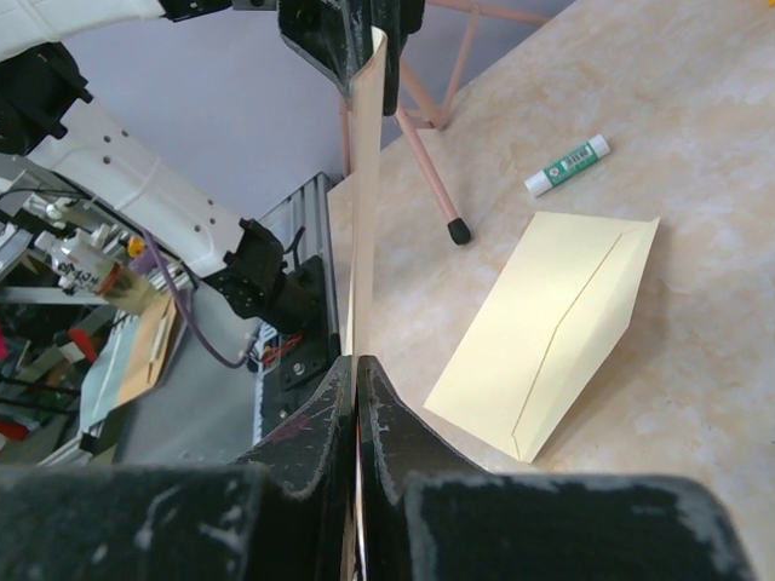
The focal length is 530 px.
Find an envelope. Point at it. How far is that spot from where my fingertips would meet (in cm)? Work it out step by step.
Where the fingertips would meet: at (358, 366), depth ≈ 14.9 cm
Envelope: at (547, 327), depth ≈ 43.4 cm
Forward = object depth − fingertip depth = 43.4 − 14.9 = 28.5 cm
Right of the fingertips ≈ 15.0 cm
Down from the fingertips ≈ 0.7 cm
Total distance = √(forward² + right² + down²) = √(28.5² + 15.0² + 0.7²) = 32.2 cm
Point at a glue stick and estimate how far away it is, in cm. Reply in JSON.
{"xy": [595, 148], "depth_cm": 48.6}
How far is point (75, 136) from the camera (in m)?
0.44
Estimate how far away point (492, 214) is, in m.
0.55
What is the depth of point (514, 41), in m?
0.72
